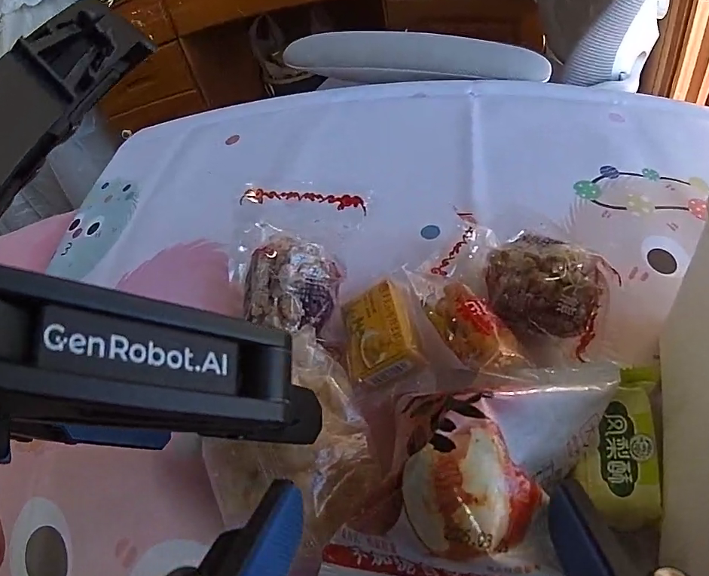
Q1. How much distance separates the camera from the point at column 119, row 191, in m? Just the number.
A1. 0.359

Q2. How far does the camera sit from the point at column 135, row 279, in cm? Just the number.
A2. 28.4

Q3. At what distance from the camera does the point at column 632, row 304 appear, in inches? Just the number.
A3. 7.7

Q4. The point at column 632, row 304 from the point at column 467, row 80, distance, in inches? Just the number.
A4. 9.2

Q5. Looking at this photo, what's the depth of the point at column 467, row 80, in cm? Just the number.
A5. 34.1

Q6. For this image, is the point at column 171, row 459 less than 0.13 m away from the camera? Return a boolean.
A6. false

